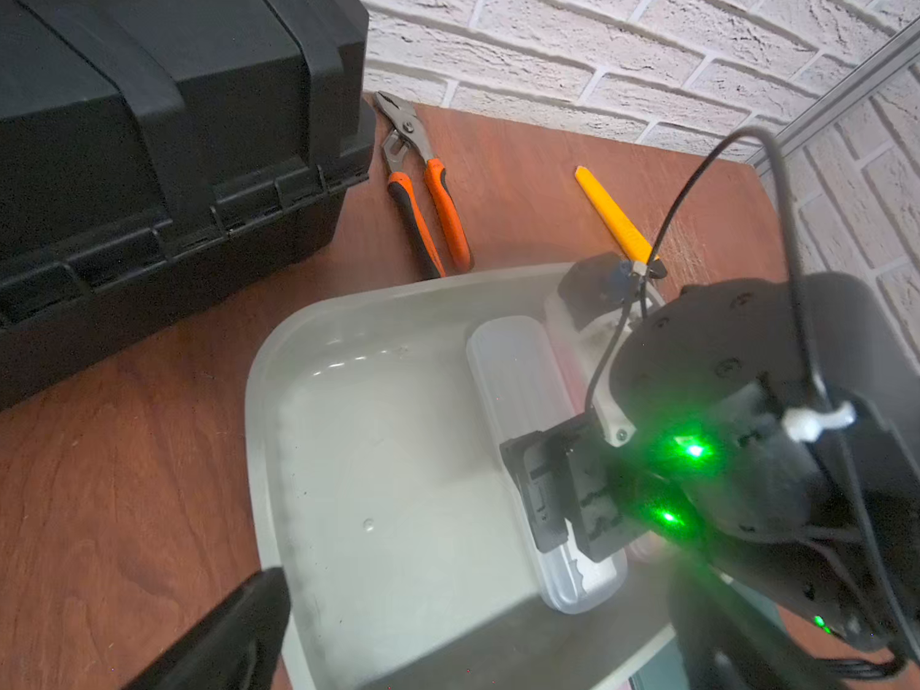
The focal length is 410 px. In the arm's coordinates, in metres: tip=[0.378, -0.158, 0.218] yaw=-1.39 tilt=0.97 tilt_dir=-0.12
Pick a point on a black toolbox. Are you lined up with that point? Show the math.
Black toolbox: at (137, 119)
Spot straight below the gripper: (359, 562)
Gap right in the image ≈ -0.114 m
Gap up in the image ≈ 0.133 m
Image right, in the arm's axes = (cos(yaw), sin(yaw)) = (cos(-1.39), sin(-1.39)) = (0.180, -0.984)
Image up, in the arm's axes = (-sin(yaw), cos(yaw)) = (0.984, 0.180)
Move = gap right × image right + gap up × image up = -0.114 × (0.180, -0.984) + 0.133 × (0.984, 0.180) = (0.110, 0.136) m
Target = tip + move = (0.378, -0.158) + (0.110, 0.136) = (0.488, -0.022) m
Distance to move = √(0.110² + 0.136²) = 0.175 m
Lined up (within 0.02 m)? 0.175 ≥ 0.02, so no
